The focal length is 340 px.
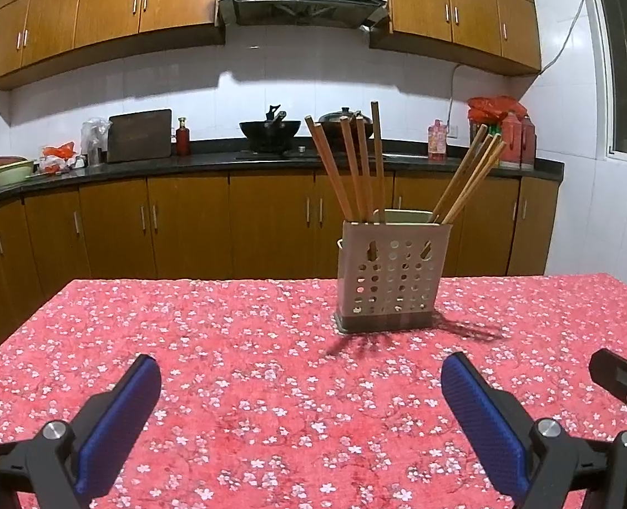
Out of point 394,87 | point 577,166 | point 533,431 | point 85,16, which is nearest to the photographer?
point 533,431

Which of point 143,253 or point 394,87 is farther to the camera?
point 394,87

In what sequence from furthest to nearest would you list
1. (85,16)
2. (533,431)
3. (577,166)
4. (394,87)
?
(394,87) > (577,166) > (85,16) > (533,431)

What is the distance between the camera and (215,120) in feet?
6.147

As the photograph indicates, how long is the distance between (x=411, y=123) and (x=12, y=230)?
7.920ft

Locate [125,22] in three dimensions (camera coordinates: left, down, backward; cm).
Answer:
(96.8, -123.1, -127.6)

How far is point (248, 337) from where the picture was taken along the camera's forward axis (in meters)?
0.406

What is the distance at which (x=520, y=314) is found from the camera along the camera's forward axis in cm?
46.8

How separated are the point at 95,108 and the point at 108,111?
10.8 centimetres

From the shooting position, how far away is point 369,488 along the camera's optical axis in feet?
0.686

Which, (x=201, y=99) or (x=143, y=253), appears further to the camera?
(x=201, y=99)

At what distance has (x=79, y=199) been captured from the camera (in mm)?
1351

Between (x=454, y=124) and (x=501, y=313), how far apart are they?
2011 millimetres

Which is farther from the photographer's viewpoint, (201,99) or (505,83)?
(505,83)

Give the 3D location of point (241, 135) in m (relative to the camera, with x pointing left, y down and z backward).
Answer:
(0.430, -0.720, -1.929)

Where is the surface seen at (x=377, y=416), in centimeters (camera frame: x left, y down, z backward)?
(-6.0, 14.9, -28.6)

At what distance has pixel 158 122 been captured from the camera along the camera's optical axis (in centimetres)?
178.3

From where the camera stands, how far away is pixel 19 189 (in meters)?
1.251

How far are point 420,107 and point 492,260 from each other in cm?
108.2

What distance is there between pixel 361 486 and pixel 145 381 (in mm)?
202

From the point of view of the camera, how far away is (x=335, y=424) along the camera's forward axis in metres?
0.277

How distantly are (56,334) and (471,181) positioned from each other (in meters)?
0.569

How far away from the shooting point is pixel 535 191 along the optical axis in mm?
1702
